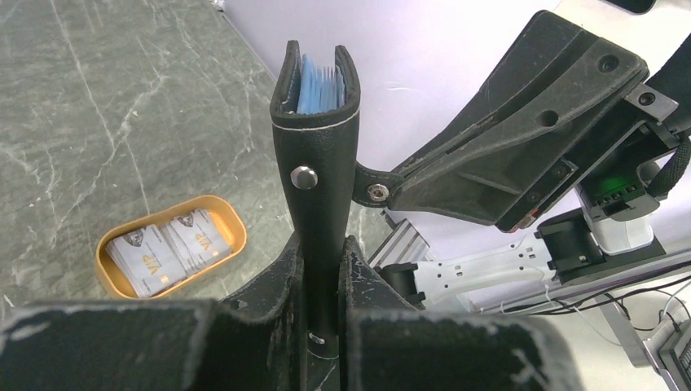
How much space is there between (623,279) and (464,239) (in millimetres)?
299

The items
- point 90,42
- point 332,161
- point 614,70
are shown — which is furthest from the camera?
point 90,42

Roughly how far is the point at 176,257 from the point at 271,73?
0.53 metres

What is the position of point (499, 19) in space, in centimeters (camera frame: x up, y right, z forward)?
(30.7, 26.8, 60.2)

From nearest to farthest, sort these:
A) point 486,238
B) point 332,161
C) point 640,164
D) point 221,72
1. point 332,161
2. point 640,164
3. point 221,72
4. point 486,238

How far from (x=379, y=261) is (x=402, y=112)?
32.5 cm

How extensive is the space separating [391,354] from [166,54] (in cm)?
77.7

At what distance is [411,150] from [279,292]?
73.6 centimetres

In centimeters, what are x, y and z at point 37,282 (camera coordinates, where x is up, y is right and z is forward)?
(-9.5, -34.5, 39.1)

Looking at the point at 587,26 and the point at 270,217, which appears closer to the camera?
the point at 587,26

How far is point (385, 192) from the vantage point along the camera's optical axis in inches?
5.95

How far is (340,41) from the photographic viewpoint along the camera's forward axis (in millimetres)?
764

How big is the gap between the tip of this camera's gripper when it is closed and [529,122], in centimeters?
10.3

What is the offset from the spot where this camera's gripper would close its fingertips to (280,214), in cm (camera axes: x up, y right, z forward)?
(-1.3, -11.1, 49.7)

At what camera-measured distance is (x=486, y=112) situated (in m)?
0.17

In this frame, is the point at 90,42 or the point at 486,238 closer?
the point at 90,42

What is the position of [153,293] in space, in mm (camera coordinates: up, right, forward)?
(-120, -238, 436)

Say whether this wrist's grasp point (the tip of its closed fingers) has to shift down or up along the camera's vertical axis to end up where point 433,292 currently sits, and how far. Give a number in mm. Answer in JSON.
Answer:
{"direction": "down", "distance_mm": 126}

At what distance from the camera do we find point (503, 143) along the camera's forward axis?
15.4 centimetres

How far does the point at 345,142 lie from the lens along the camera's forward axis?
85 millimetres

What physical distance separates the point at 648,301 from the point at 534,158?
76.6 centimetres

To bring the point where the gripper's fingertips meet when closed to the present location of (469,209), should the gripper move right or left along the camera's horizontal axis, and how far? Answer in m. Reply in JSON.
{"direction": "right", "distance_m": 0.073}

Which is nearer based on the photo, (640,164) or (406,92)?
(640,164)

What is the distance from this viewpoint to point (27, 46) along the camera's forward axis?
20.18 inches

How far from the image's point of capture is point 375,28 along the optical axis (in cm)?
71.5

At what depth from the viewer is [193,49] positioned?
2.349 ft

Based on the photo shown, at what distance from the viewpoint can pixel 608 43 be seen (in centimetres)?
15.3
